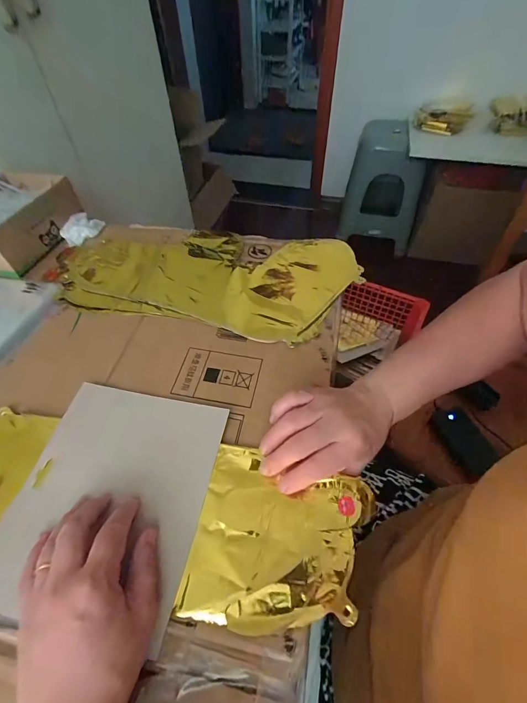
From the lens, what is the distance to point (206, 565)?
0.257 m

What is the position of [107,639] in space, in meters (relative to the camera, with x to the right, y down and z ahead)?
(-0.093, 0.173, 0.196)

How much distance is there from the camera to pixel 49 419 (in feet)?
1.093

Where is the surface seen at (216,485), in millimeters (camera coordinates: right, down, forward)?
(-42, 120, 294)

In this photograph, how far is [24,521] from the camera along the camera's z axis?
27.6 centimetres

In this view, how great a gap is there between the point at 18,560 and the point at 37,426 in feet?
0.392

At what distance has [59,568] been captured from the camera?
0.713 ft

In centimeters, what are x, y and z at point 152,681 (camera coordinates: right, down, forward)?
(-7.6, 22.6, 22.4)

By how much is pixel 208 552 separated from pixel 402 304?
74.8cm

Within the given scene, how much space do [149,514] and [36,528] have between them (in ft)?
0.305

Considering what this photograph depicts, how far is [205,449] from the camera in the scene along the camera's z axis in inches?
12.29

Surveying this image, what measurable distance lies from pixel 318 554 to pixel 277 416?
114mm

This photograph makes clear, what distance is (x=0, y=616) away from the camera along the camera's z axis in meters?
0.242

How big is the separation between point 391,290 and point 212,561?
0.730m

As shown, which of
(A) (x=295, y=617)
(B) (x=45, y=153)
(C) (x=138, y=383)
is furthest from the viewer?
(B) (x=45, y=153)

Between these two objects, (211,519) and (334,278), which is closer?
(211,519)

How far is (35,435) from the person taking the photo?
324 mm

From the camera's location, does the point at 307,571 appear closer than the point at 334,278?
Yes

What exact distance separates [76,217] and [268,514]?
0.566 metres

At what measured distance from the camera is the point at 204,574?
0.253 meters

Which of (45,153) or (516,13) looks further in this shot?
(45,153)

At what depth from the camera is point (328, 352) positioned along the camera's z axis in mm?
391

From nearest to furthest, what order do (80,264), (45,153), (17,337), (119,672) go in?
1. (119,672)
2. (17,337)
3. (80,264)
4. (45,153)
